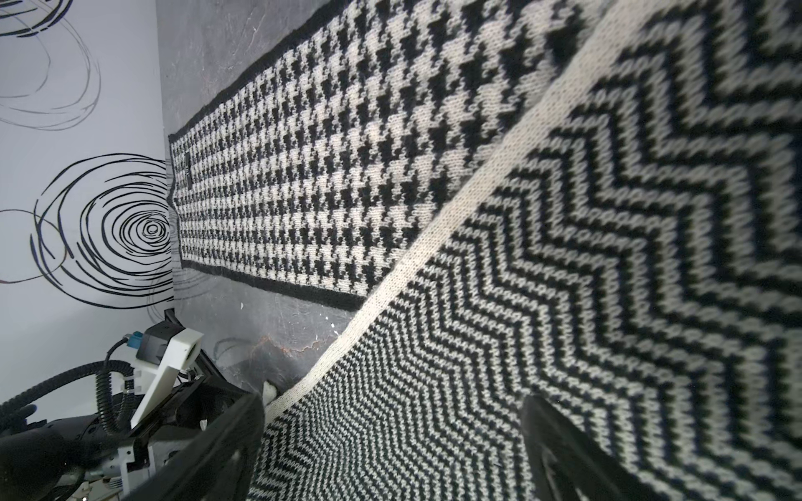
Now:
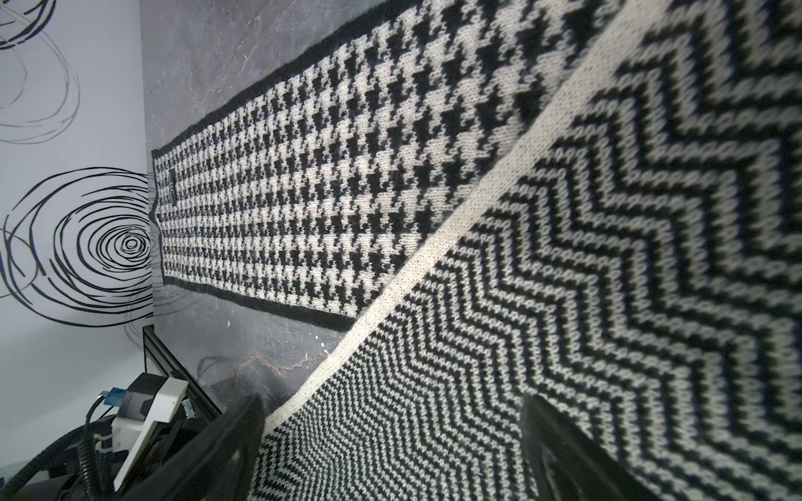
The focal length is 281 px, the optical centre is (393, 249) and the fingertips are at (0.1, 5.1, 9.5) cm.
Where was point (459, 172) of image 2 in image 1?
[480, 130]
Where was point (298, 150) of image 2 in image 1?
[307, 122]
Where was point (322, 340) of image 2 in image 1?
[332, 321]
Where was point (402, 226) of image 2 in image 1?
[415, 195]
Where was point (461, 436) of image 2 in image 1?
[478, 422]
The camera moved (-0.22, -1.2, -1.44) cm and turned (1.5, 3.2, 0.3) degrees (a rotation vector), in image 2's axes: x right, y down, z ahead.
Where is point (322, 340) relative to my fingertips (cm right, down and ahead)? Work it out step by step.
Match in image 1: (332, 321)
Lens distortion: small, but non-square pixels can throw off triangulation
Estimated depth ≈ 25.6 cm
Right of the camera ≈ -6.5 cm
Down from the camera ≈ 7.8 cm
Offset = (right, down, depth) − fingertips = (-6.5, 7.8, 25.6) − (0.1, 5.1, 9.5) = (-6.6, 2.7, 16.1) cm
Between the fingers? no
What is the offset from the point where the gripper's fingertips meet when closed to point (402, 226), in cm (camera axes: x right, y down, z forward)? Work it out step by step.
Match in image 1: (415, 195)
Lens distortion: small, but non-square pixels can throw off triangulation
Estimated depth ≈ 19.5 cm
Right of the camera = (x − centre x) × depth ÷ focal length = (402 − 393) × 19.5 ÷ 281 = 0.6 cm
Down from the camera = (y − centre y) × depth ÷ focal length = (226 − 249) × 19.5 ÷ 281 = -1.6 cm
Offset = (right, down, depth) − fingertips = (0.6, -1.6, 19.5) − (0.1, 5.1, 9.5) = (0.5, -6.7, 10.0) cm
Between the fingers? no
